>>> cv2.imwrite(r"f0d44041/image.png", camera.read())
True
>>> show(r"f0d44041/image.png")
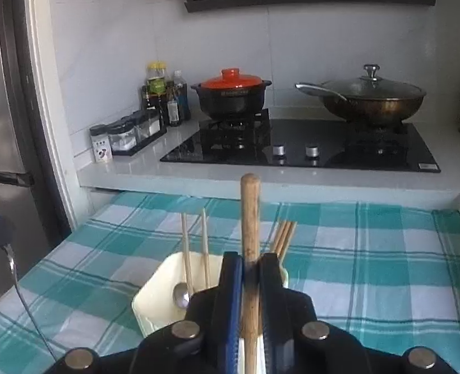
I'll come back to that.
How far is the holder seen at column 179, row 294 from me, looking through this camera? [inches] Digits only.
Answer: 17.6
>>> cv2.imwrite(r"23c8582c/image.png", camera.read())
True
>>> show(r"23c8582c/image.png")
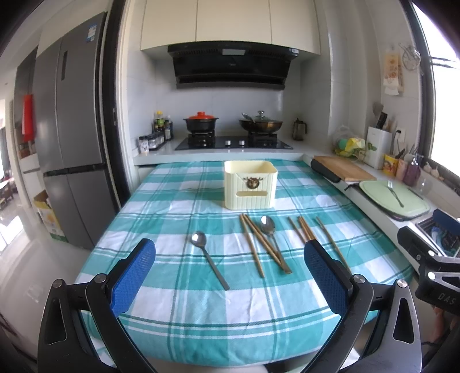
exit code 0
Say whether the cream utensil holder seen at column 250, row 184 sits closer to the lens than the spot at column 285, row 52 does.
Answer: Yep.
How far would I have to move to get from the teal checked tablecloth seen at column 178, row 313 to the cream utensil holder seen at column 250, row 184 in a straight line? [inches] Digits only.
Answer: 15.4
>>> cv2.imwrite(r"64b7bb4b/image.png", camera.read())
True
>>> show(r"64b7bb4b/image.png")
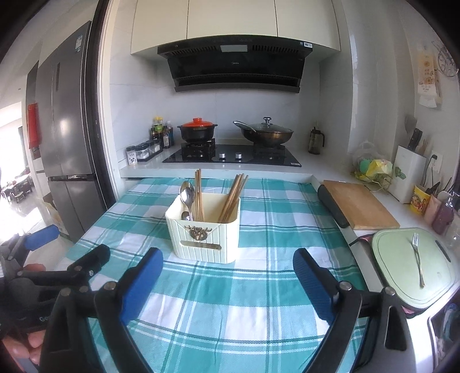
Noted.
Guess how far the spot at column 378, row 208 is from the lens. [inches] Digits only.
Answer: 17.7
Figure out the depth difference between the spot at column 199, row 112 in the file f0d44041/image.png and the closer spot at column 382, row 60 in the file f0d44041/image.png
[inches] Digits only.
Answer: 11.9
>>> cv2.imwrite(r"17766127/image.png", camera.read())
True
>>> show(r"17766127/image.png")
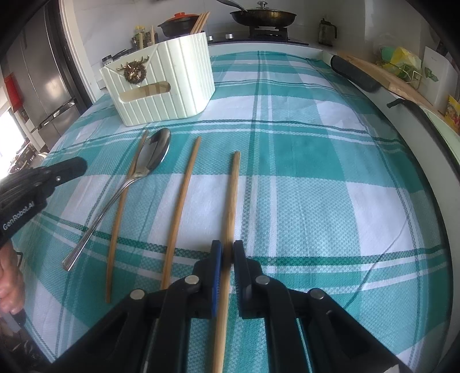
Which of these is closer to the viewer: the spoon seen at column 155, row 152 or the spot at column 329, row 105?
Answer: spoon seen at column 155, row 152
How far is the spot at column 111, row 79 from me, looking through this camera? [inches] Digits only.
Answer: 7.0
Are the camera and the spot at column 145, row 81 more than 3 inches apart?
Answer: Yep.
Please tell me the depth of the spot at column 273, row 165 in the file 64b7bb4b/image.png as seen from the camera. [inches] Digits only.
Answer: 33.4
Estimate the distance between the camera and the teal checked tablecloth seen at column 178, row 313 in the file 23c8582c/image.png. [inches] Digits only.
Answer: 9.8
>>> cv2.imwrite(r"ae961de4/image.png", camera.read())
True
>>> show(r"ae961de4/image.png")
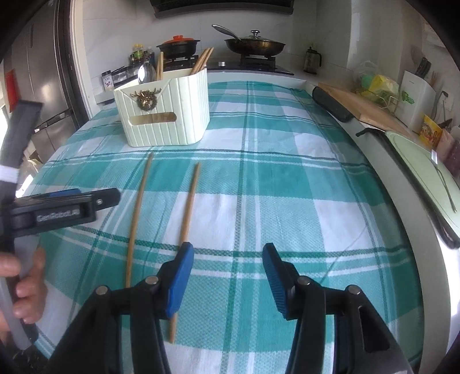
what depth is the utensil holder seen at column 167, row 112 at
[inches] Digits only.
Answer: 9.9
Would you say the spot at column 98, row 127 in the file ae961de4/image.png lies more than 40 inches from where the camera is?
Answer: Nope.
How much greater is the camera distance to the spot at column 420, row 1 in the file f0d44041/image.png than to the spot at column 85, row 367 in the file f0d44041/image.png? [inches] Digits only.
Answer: 31.9
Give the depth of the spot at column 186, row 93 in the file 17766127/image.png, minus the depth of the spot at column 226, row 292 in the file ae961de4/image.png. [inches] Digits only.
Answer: 2.5
